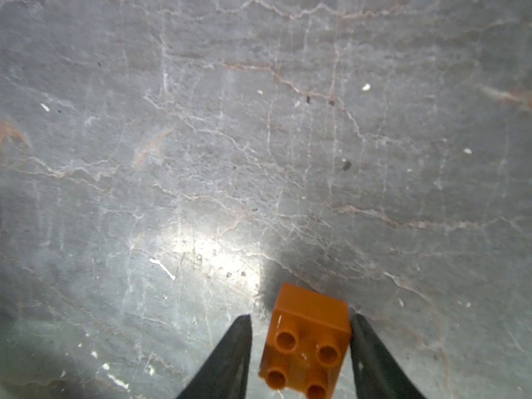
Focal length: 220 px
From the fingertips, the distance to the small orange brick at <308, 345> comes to 1.0 cm.
